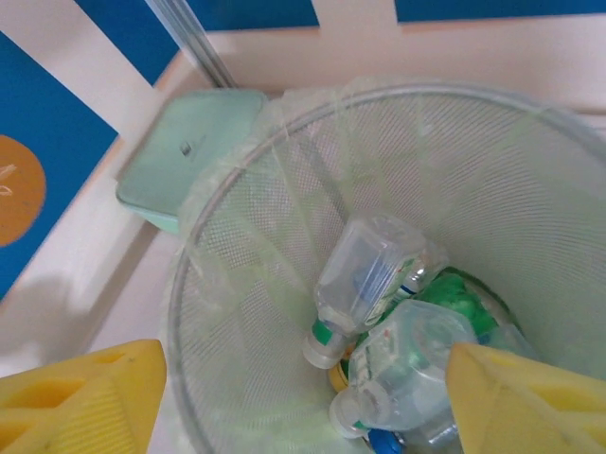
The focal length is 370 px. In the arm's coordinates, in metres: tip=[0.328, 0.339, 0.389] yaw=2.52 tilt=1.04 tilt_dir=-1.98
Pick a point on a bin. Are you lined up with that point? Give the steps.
Bin: at (283, 217)
Spot straight below the gripper: (402, 414)
Error right in the picture ≈ -0.076 m
Error up in the picture ≈ 0.149 m
Picture right, in the arm's axes = (cos(yaw), sin(yaw)) = (cos(2.52), sin(2.52)) = (-0.813, 0.582)
Picture up, in the arm's axes = (-sin(yaw), cos(yaw)) = (-0.582, -0.813)
Move = error right × picture right + error up × picture up = -0.076 × (-0.813, 0.582) + 0.149 × (-0.582, -0.813) = (-0.025, -0.165) m
New position = tip + move = (0.328, 0.339) + (-0.025, -0.165) = (0.303, 0.174) m
Distance to move = √((-0.025)² + (-0.165)²) = 0.167 m
Lined up (within 0.02 m)? 0.167 ≥ 0.02, so no
